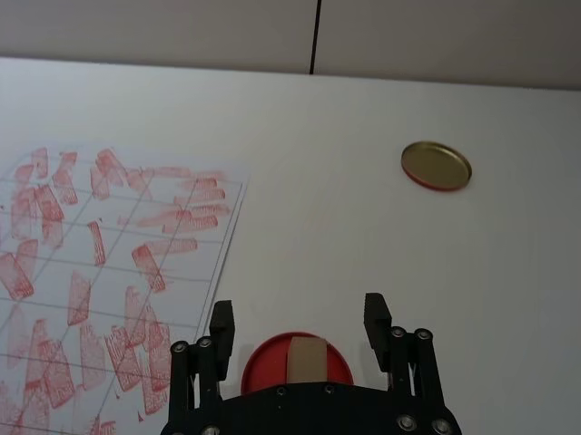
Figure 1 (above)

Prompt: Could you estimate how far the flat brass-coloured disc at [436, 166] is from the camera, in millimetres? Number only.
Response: 332

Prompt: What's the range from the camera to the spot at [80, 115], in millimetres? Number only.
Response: 351

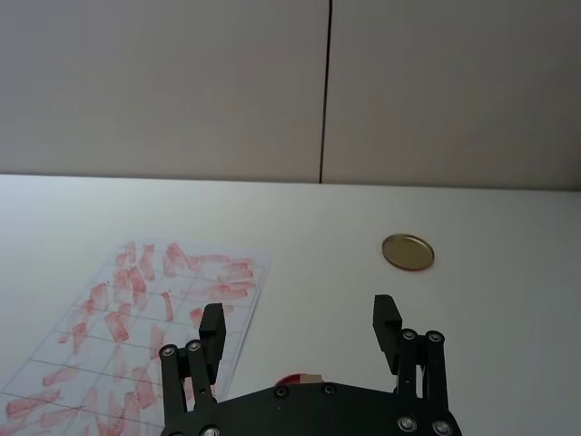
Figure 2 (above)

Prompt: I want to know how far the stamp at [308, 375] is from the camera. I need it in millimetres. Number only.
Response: 328

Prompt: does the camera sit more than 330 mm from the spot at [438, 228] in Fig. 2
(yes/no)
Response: Yes

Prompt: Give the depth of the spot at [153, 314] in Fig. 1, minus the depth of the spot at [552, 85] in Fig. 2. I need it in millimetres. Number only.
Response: -251

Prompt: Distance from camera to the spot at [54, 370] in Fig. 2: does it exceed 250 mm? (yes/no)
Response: Yes

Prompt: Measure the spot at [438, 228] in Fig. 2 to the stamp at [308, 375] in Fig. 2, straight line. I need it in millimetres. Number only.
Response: 284

